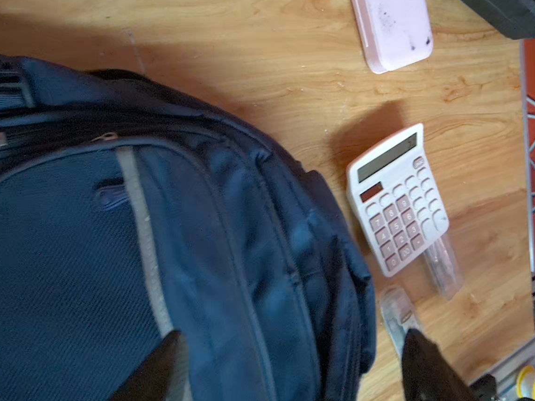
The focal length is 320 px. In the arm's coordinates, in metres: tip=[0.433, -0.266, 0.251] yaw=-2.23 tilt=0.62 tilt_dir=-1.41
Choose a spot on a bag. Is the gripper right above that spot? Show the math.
Bag: at (69, 214)
Where the gripper would land: (181, 219)
Gap right in the picture ≈ -0.076 m
Gap up in the picture ≈ 0.022 m
Picture right, in the arm's axes = (cos(yaw), sin(yaw)) = (cos(-2.23), sin(-2.23)) = (-0.612, -0.790)
Picture up, in the arm's axes = (-sin(yaw), cos(yaw)) = (0.790, -0.612)
Move = gap right · picture right + gap up · picture up = -0.076 · (-0.612, -0.790) + 0.022 · (0.790, -0.612) = (0.064, 0.047) m
New position = tip + move = (0.433, -0.266) + (0.064, 0.047) = (0.497, -0.219) m
Distance to move = √(0.064² + 0.047²) = 0.079 m
Lined up (within 0.02 m)? 0.079 ≥ 0.02, so no
